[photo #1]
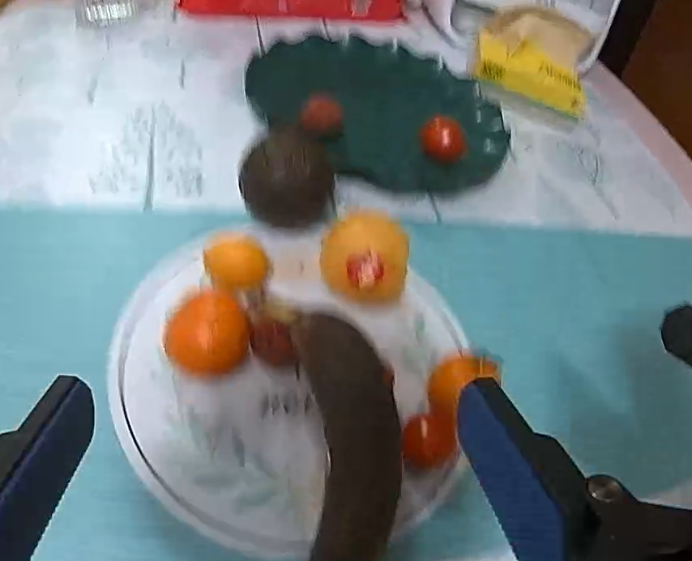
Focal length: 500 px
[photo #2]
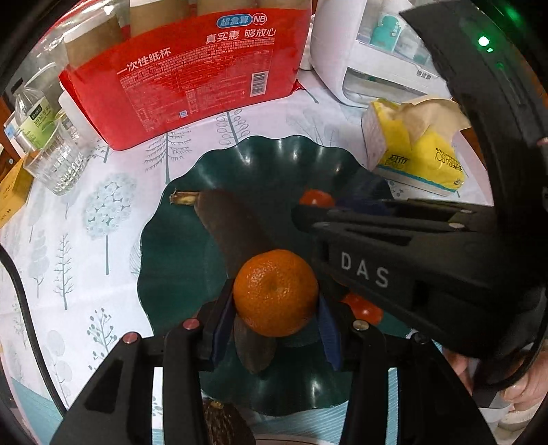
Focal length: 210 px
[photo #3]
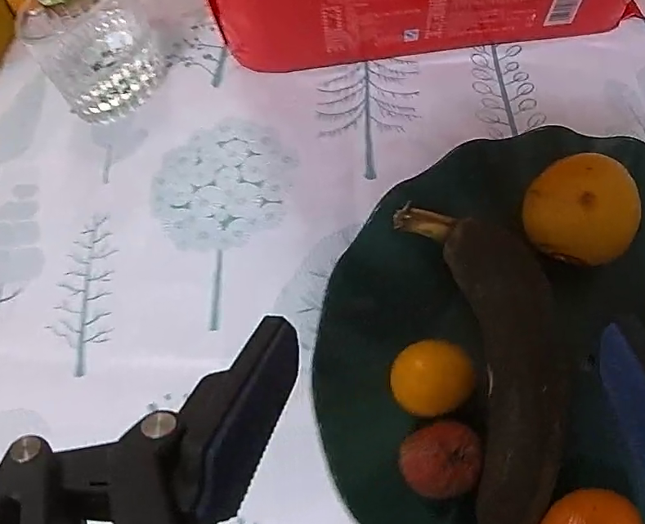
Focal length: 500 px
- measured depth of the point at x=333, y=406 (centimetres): 20.2
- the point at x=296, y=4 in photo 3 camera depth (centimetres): 24.3
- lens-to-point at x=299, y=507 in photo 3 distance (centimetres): 21.0
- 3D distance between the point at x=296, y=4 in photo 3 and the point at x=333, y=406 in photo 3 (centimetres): 19.9
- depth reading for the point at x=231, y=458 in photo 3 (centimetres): 8.6
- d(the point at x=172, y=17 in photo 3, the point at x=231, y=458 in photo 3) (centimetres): 34.9
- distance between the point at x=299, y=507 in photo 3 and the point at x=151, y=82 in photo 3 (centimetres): 27.2
